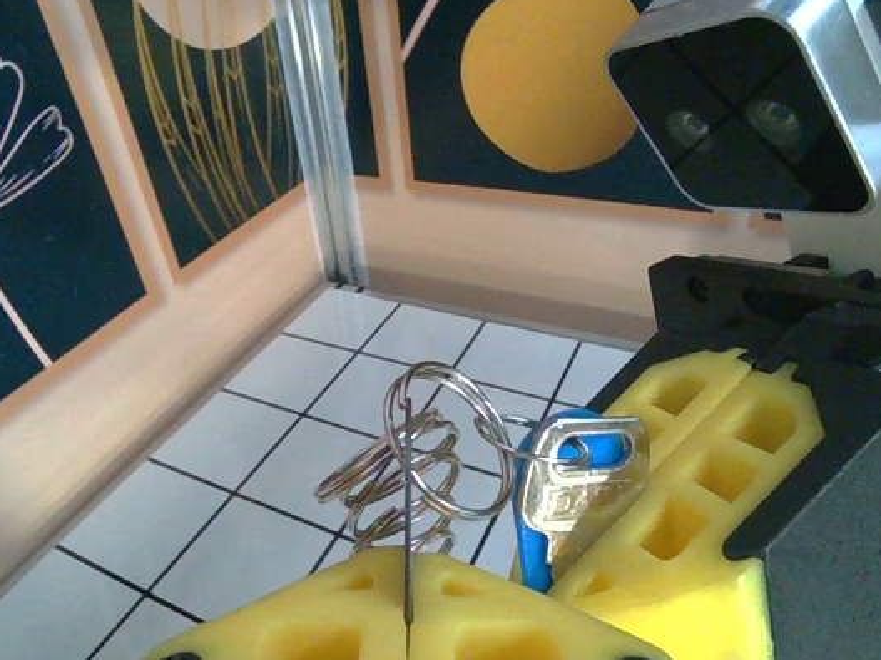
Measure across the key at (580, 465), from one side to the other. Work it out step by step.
Actual span: about 2.6 cm
Edge pixels: (580, 410), (580, 555)
Span in the image = 555 - 410 = 145 px
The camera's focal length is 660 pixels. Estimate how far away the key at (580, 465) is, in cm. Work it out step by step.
Depth = focal length * actual span / span in the image = 660 * 2.6 / 145 = 11.8 cm
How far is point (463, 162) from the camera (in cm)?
69.8
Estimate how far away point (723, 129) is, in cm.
11.7
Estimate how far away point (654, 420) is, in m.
0.127
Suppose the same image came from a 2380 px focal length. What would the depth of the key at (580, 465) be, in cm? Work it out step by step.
Depth = focal length * actual span / span in the image = 2380 * 2.6 / 145 = 42.7 cm
